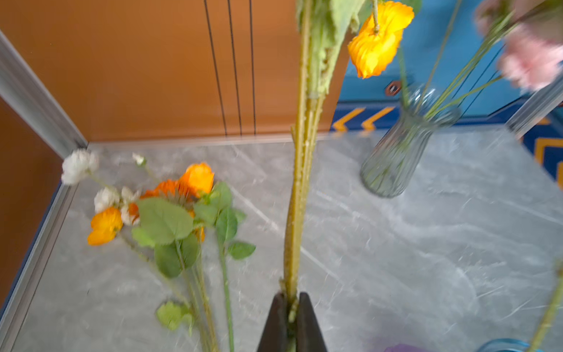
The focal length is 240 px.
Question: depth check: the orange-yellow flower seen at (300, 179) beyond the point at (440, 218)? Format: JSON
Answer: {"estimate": false}

